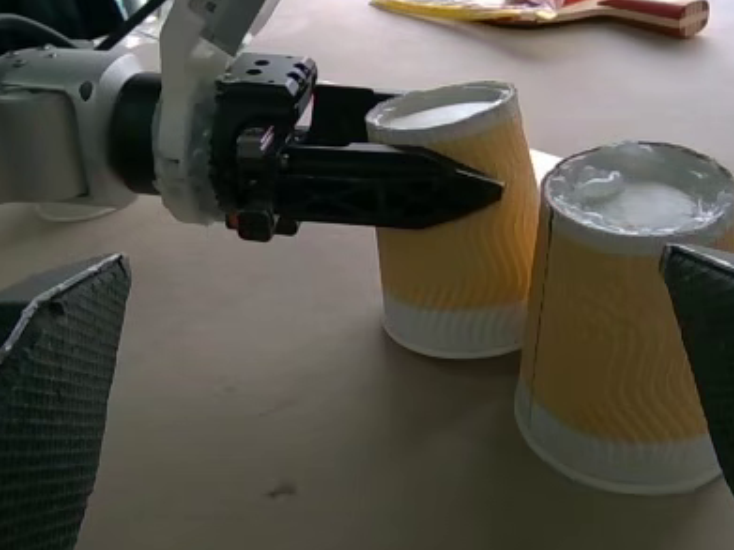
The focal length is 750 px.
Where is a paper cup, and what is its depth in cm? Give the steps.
Location: (607, 408)
Edges: (613, 489), (642, 143)
Span in the image = √((642 − 613)² + (489 − 143)²) = 347 px
Actual span ≈ 10.3 cm
Depth = focal length × actual span / span in the image = 750 × 10.3 / 347 = 22.3 cm
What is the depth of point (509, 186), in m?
0.261
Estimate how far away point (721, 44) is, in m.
0.499
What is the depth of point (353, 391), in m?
0.270
